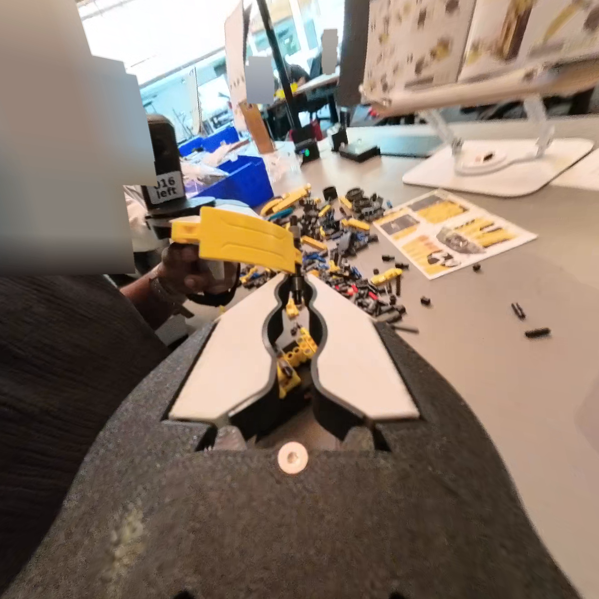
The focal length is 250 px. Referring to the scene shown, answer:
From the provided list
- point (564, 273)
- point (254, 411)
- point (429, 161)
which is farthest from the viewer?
point (429, 161)

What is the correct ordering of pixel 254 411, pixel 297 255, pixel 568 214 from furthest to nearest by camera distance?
pixel 568 214 → pixel 297 255 → pixel 254 411

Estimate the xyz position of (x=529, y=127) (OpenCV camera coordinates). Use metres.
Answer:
(0.431, -0.323, 0.472)

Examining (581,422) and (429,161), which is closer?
(581,422)

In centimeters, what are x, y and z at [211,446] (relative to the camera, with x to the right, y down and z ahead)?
(-2.1, 3.5, 6.0)

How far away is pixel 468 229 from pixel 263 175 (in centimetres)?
51.4

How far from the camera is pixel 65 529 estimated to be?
4.5 cm

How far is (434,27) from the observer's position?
1.055 ft

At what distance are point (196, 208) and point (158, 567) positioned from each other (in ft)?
0.918

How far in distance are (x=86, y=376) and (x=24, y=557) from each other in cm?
12.1

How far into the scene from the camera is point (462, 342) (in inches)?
9.30

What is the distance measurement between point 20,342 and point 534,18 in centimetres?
55.2

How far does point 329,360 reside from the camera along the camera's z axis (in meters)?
0.080

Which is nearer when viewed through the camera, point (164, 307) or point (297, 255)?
point (297, 255)

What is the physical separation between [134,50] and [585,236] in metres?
6.046

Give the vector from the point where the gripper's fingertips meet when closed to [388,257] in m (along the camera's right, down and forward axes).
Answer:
(0.124, -0.044, 0.196)

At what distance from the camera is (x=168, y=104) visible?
4.210m

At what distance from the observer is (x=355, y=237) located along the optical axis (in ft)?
1.339

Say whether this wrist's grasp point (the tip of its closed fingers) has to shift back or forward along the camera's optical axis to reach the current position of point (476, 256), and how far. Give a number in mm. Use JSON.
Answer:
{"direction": "forward", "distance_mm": 148}

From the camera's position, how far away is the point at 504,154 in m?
0.413

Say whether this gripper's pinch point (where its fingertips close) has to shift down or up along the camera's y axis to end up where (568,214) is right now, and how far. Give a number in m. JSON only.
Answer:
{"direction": "up", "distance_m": 0.086}

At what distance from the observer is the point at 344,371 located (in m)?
0.076

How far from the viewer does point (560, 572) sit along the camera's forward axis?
0.042 m

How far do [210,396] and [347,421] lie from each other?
3.8 centimetres

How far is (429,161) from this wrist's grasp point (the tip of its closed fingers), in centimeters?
51.9

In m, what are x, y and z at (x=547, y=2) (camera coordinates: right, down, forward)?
(0.233, -0.279, 0.236)
